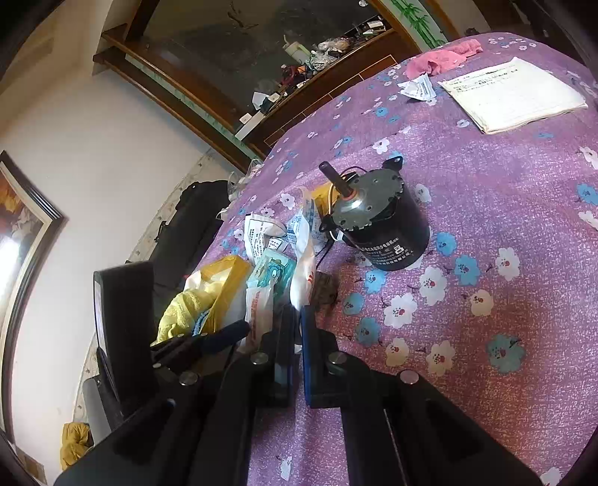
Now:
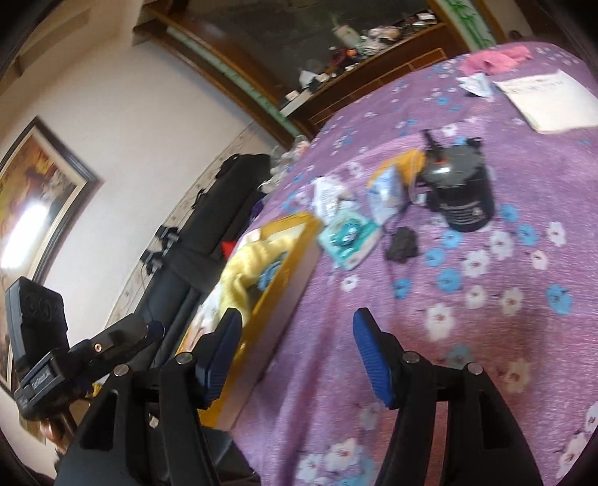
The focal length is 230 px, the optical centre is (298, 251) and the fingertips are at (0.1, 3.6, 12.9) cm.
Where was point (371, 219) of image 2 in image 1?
[294, 259]
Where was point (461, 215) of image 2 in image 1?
[381, 256]
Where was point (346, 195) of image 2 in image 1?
[275, 231]
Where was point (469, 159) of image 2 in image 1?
[386, 188]
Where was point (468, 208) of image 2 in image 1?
[387, 247]
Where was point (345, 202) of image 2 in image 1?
[274, 240]
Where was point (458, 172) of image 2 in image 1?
[369, 207]
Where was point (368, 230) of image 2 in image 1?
[288, 273]
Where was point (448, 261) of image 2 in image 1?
[368, 309]
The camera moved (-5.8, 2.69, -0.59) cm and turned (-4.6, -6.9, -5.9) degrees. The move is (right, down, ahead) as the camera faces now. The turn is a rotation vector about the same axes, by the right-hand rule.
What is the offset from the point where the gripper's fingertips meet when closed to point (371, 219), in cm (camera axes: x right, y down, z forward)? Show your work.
In image 1: (294, 259)
Lens distortion: small
With the camera's turn undone = (294, 259) rotated by (4.6, 6.9, 5.9) degrees = (322, 242)
Shift in x = 322 - 371 = -49 px
Pixels from centre = 322 - 298 = 24 px
Depth = (focal length * move right - pixels from centre * move ahead) / shift = (230 * (-5.8) - 24 * (-0.59)) / (-49) = (-1334 - (-14.16)) / (-49) = -1319.84 / (-49) = 26.9 cm
Right of the camera: about 9.0 cm
Down from the camera: about -3.9 cm
From the fingertips = (right, down, depth) - fingertips = (9.0, -3.9, 26.9) - (0.1, 3.6, 12.9) = (8.9, -7.5, 14.0) cm
Would closing now pinch that exact spot? no
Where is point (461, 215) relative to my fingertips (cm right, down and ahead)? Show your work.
In image 1: (381, 256)
Lens distortion: too large to triangulate
Depth: about 15.1 cm
Right of the camera: about 13.3 cm
Down from the camera: about -2.9 cm
From the fingertips = (right, down, depth) - fingertips = (13.3, -2.9, 15.1) - (0.1, 3.6, 12.9) = (13.2, -6.5, 2.2) cm
Would closing now pinch that exact spot? no
